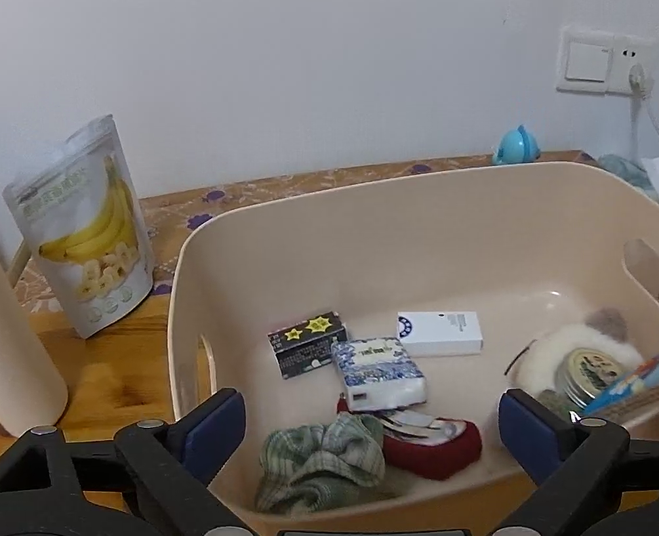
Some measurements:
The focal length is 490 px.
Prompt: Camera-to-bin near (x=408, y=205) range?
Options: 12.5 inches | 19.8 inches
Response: 12.5 inches

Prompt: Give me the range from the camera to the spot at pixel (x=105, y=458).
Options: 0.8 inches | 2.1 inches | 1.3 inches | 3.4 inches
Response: 3.4 inches

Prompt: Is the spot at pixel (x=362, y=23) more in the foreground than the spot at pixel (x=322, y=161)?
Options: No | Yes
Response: Yes

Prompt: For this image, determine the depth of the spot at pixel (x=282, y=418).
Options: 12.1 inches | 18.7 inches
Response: 12.1 inches

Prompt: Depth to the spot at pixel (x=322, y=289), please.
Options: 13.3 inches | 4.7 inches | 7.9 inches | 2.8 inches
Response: 13.3 inches

